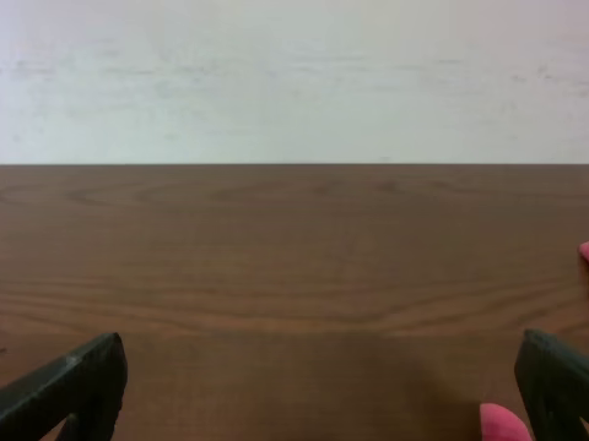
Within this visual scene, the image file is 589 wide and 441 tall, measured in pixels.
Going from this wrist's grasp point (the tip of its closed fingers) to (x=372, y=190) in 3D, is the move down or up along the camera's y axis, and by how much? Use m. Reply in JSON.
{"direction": "up", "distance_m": 0.074}

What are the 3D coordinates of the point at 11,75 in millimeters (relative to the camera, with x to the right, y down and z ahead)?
(-397, -205, 579)

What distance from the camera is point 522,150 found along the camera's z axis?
57.5cm

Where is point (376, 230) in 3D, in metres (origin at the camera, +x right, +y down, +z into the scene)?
(0.092, 0.012, 0.443)

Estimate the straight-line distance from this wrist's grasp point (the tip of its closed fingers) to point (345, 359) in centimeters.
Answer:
21.4

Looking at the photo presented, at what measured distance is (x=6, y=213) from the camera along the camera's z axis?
0.503 metres

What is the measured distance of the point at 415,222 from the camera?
17.94 inches

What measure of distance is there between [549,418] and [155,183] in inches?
21.74

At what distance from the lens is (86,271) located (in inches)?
15.64

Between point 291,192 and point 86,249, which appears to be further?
point 291,192

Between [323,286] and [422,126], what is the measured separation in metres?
0.323

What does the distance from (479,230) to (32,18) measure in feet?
2.054

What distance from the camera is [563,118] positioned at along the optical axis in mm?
546

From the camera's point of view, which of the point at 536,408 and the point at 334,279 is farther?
the point at 334,279

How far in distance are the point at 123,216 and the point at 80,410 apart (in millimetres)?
436

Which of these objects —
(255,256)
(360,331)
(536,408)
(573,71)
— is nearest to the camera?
(536,408)

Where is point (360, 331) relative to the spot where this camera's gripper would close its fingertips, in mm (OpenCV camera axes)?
(48, 55, 223)

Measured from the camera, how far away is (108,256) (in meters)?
0.418

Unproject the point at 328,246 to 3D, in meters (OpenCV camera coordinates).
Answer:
(0.036, 0.028, 0.420)

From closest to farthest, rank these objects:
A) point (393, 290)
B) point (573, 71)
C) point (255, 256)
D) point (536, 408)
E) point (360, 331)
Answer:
point (536, 408) → point (360, 331) → point (393, 290) → point (255, 256) → point (573, 71)

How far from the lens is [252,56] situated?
0.535 metres

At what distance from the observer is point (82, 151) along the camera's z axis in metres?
0.629

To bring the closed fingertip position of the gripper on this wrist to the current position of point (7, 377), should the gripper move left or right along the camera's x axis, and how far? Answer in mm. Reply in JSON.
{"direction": "left", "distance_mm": 209}

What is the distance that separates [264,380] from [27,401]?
233mm

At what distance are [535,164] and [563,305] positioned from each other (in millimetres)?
328

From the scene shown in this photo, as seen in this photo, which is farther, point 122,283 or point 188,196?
point 188,196

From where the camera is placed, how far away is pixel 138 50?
0.546m
